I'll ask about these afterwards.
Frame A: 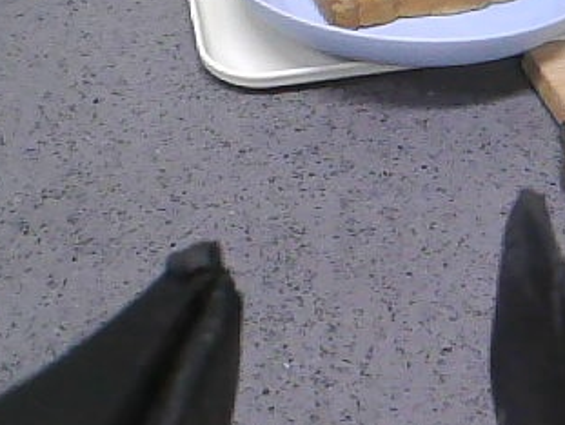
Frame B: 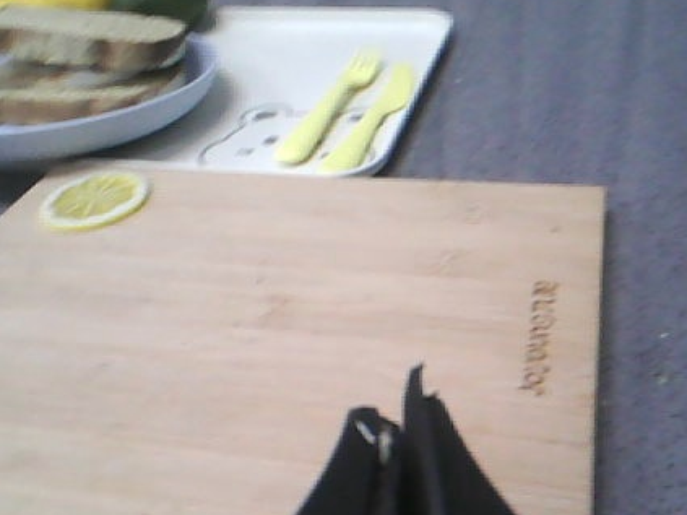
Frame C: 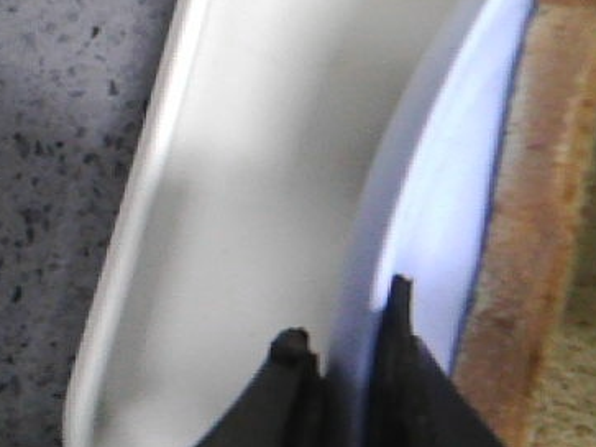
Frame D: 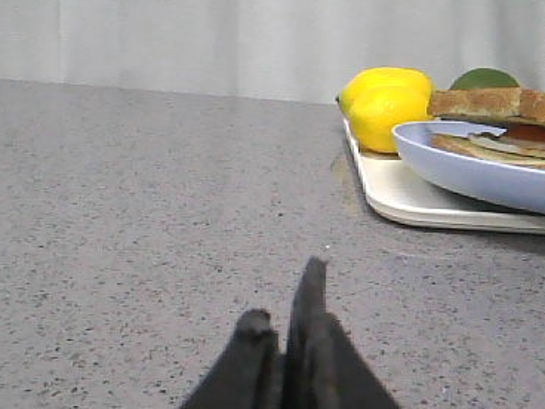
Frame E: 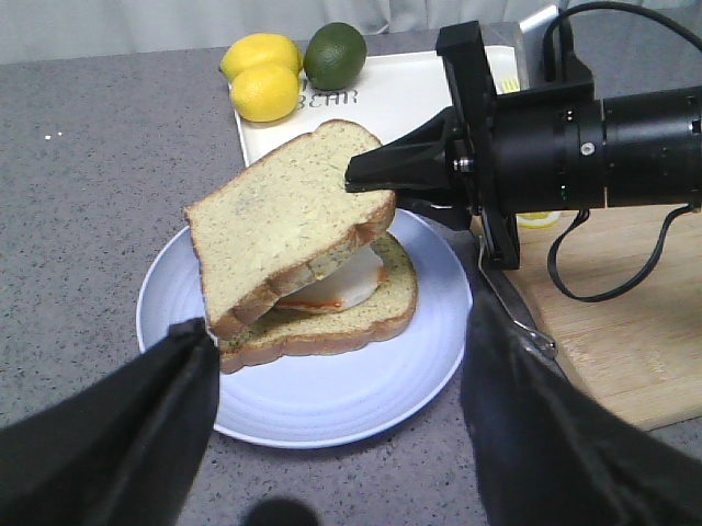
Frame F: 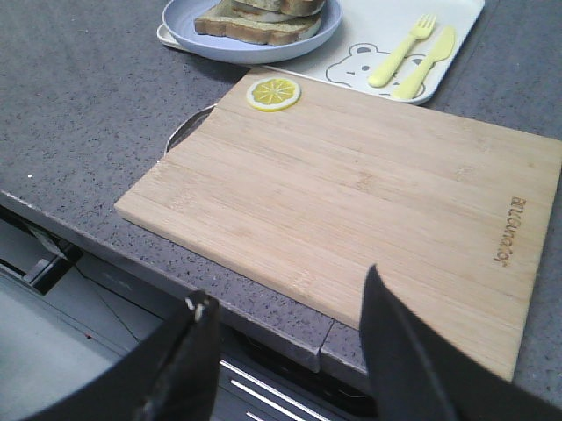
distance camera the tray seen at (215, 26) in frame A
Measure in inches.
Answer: Approx. 20.5 inches.
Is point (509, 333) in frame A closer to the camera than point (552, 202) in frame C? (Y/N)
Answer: Y.
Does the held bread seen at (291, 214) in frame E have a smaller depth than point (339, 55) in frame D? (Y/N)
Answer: Y.
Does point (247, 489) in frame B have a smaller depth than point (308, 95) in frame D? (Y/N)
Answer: Y.
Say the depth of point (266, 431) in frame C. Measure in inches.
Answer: Approx. 3.4 inches.
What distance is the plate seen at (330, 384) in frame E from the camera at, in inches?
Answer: Approx. 13.7 inches.
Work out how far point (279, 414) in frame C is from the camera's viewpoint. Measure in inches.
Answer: Approx. 3.5 inches.
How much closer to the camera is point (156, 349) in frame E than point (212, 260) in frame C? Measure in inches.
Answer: 2.9 inches.
